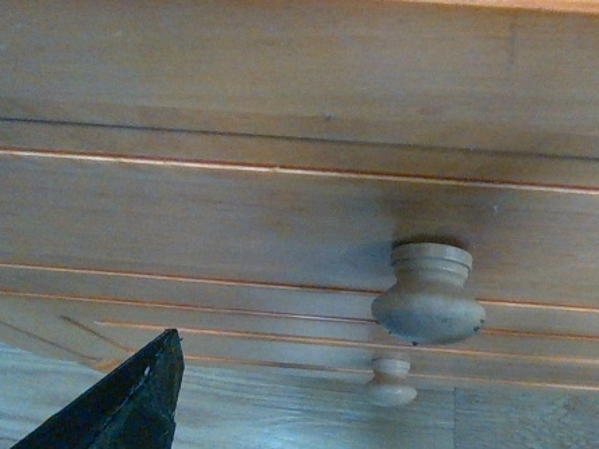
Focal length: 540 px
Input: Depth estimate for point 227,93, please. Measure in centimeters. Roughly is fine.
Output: ~7 centimeters.
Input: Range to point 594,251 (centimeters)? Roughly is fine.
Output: ~10 centimeters.
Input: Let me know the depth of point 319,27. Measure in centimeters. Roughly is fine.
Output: ~6 centimeters.
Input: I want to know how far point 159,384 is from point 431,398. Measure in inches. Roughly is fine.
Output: ~14 inches.
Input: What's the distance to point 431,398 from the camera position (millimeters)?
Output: ~412 millimeters.
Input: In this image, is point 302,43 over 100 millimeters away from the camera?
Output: No.
